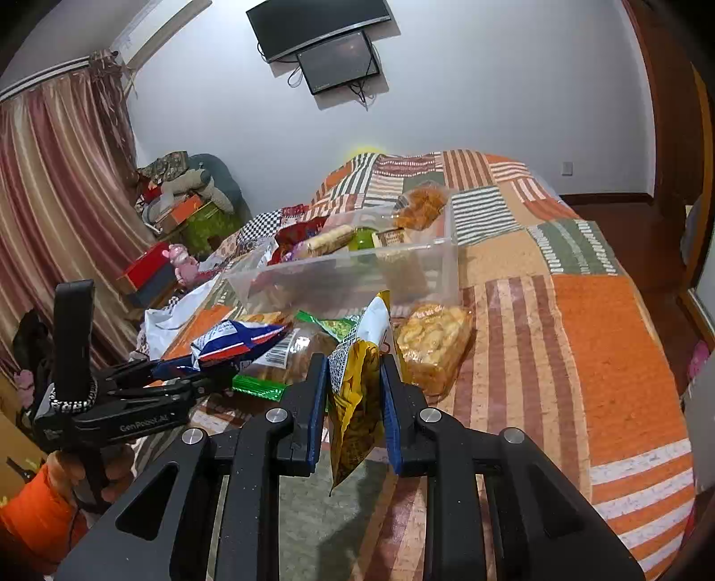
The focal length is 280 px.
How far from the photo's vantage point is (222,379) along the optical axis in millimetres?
188

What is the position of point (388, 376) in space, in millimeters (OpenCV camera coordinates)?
(14, 29, 98)

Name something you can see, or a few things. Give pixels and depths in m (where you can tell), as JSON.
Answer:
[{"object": "bed", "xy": [603, 358]}, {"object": "yellow chip bag", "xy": [357, 393], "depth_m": 0.097}]

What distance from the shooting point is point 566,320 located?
0.179 m

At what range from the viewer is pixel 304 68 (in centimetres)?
109.5

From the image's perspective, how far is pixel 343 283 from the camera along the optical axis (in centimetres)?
25.4

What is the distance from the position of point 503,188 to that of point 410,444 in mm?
604

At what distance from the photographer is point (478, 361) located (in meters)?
0.188

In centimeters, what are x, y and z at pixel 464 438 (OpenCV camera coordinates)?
(3.2, 3.9, 6.5)

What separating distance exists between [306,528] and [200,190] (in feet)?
6.254

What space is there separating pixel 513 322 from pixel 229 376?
23.3 centimetres

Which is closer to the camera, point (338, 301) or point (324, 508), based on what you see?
point (324, 508)

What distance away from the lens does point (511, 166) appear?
540 millimetres

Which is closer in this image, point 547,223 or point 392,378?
point 392,378

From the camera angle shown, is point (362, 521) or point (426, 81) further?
point (426, 81)

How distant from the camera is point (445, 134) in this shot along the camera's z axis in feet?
4.232

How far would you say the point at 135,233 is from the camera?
4.696ft

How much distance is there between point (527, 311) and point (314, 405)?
0.675 feet
